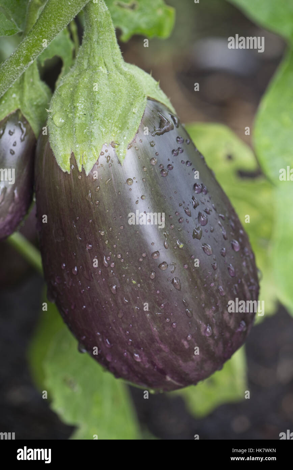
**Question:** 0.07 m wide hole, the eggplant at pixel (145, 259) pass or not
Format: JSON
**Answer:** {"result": false}

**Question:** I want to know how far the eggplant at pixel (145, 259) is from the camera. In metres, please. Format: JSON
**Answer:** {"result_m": 0.350}

